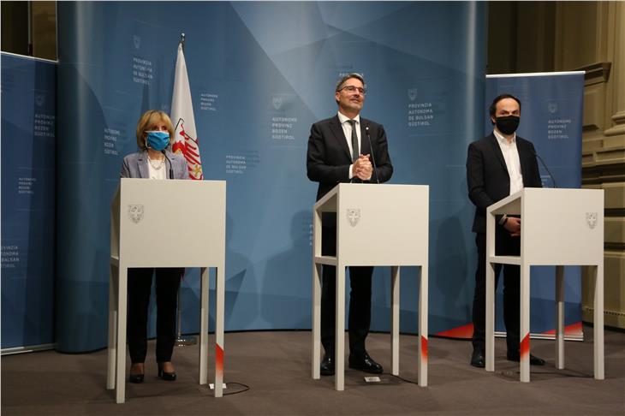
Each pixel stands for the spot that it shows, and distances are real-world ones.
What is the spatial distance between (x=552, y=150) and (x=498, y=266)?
1443 mm

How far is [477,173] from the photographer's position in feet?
12.8

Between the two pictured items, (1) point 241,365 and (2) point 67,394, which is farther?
(1) point 241,365

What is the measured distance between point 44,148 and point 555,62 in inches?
186

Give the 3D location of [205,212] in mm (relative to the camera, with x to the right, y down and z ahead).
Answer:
(-483, 21, 2982)

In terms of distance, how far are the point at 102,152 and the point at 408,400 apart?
2.61 m

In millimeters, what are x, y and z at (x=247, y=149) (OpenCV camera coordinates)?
(-517, -463, 5203)

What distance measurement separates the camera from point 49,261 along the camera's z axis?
4363 mm

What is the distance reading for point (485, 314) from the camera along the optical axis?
3902 millimetres

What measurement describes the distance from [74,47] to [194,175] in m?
1.13

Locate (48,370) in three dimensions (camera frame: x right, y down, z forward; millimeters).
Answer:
(-1475, 906, 3678)

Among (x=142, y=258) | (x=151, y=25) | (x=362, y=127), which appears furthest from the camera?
(x=151, y=25)

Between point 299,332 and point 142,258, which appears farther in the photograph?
point 299,332

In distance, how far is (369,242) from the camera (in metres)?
3.12

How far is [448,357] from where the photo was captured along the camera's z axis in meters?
4.11

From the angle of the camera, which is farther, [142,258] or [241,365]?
[241,365]

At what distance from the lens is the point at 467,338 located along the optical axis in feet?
16.0

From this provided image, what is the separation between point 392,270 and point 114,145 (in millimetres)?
2152

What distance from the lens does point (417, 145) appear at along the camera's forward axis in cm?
512

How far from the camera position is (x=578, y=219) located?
3.43 meters

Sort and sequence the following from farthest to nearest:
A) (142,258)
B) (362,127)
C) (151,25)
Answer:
(151,25) → (362,127) → (142,258)

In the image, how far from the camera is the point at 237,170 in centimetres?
519

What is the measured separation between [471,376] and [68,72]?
3.08 meters
